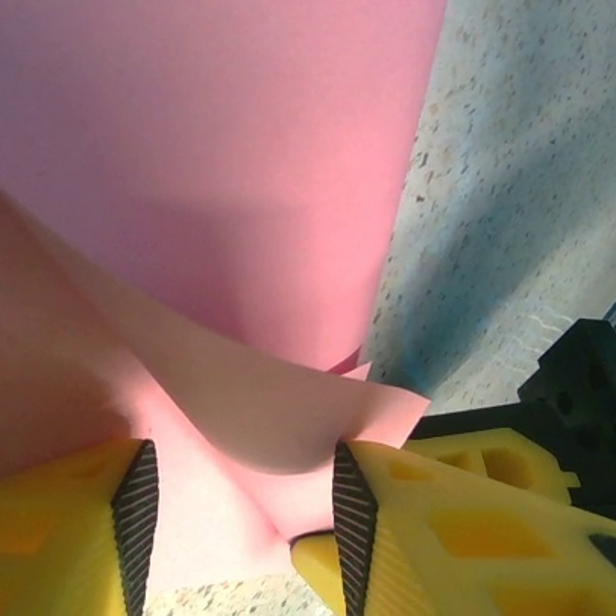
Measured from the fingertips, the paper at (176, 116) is 5.6 centimeters away.
